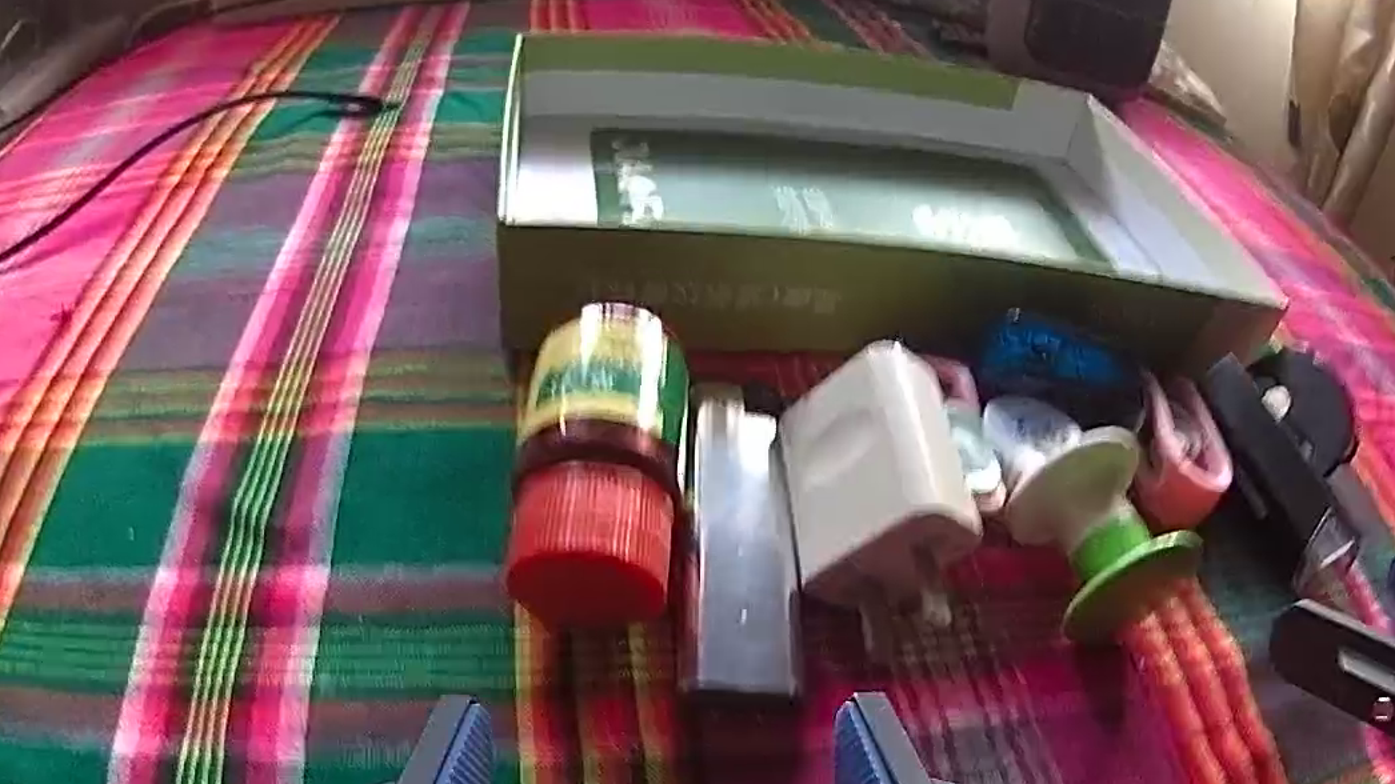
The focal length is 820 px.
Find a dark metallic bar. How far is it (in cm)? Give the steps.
Location: (739, 558)
Endpoints: (689, 542), (792, 545)
Apparent size = sqrt((792 - 689)^2 + (545 - 542)^2) = 103 px
Physical size: about 1.9 cm
Depth = focal length * physical size / apparent size = 820 * 1.9 / 103 = 15.1 cm
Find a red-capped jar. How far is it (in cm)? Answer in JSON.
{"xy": [599, 464], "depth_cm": 13.6}
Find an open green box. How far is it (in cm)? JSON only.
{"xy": [863, 298], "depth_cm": 19.0}
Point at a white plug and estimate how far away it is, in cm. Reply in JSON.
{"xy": [876, 471], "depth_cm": 14.0}
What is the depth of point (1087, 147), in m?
0.295
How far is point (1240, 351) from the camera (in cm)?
21.3
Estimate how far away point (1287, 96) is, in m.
0.467
